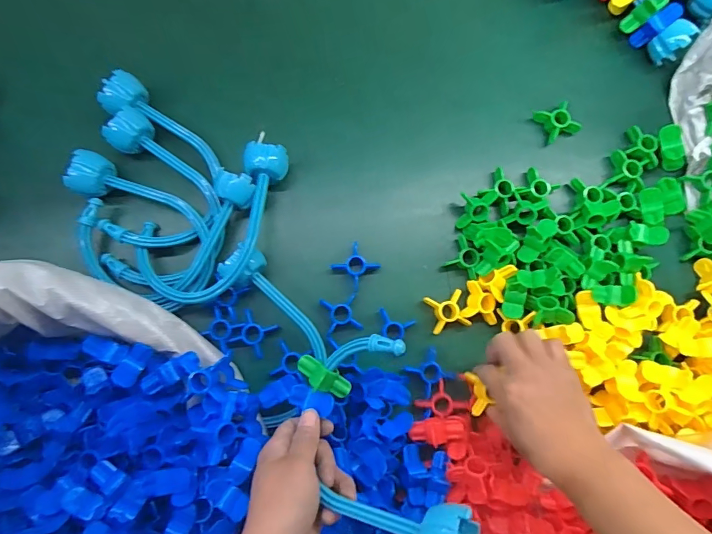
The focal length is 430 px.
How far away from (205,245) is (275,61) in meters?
0.234

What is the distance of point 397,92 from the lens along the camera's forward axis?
52.4 cm

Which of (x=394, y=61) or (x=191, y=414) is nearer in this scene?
(x=191, y=414)

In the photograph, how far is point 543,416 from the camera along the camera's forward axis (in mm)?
356

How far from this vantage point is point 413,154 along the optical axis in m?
0.521

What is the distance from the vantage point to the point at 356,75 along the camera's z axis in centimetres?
51.8

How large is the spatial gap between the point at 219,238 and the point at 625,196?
46.2 centimetres

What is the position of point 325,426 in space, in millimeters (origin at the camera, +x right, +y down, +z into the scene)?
(-28, 146, 396)

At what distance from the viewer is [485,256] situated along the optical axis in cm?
47.9

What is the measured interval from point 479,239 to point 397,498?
283 mm

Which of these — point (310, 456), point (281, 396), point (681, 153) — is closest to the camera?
point (310, 456)

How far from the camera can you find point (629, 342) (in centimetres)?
46.2

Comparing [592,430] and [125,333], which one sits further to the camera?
[125,333]

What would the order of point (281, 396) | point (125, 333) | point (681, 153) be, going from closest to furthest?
point (125, 333) → point (281, 396) → point (681, 153)

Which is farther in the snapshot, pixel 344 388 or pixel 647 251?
pixel 647 251

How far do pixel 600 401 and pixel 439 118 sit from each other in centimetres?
36.7

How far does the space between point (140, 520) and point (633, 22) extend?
29.43 inches

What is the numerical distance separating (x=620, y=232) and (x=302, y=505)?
439mm

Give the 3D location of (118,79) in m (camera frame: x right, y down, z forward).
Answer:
(-0.253, -0.199, 0.459)

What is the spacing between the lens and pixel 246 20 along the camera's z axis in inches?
19.99

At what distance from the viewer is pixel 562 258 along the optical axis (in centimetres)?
47.7

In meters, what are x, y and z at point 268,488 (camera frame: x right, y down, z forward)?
(-0.066, 0.167, 0.327)

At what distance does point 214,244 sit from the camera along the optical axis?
470 mm
